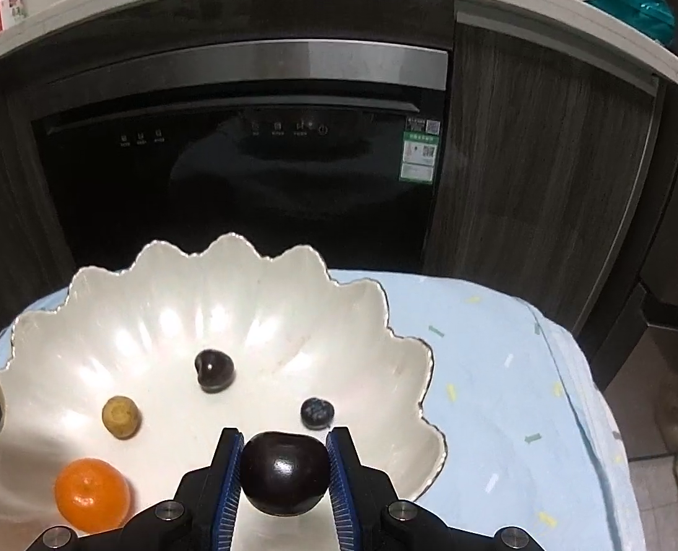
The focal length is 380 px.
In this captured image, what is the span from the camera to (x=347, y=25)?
36.2 cm

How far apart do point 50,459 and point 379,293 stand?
0.243 meters

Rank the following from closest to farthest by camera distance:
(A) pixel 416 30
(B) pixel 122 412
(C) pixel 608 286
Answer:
1. (B) pixel 122 412
2. (A) pixel 416 30
3. (C) pixel 608 286

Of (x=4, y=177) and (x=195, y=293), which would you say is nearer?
(x=195, y=293)

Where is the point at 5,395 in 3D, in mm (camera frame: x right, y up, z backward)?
(-214, -69, -166)

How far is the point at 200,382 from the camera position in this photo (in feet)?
0.772

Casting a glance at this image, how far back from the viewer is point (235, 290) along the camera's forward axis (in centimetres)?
28.7

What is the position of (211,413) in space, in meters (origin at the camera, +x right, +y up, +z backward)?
(-0.083, -0.090, -0.228)

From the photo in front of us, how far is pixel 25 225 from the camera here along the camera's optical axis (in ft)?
1.532

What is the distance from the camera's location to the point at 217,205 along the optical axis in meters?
0.505

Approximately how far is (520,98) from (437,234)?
22.3 cm

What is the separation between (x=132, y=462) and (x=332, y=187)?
394 mm

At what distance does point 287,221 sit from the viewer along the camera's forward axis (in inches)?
20.38

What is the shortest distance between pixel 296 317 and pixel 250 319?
0.037m

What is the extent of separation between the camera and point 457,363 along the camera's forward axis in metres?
0.285

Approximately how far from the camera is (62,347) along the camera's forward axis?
0.219 metres

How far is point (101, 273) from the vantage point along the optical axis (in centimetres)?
25.2

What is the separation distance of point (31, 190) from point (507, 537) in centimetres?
69.9

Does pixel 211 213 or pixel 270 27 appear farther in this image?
pixel 211 213

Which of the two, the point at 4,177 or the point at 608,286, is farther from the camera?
the point at 608,286

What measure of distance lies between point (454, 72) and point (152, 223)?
0.464 m

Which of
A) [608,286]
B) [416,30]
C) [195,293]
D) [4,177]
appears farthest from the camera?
[608,286]

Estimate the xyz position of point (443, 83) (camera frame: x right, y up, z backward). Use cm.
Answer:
(12.6, 22.7, -39.4)
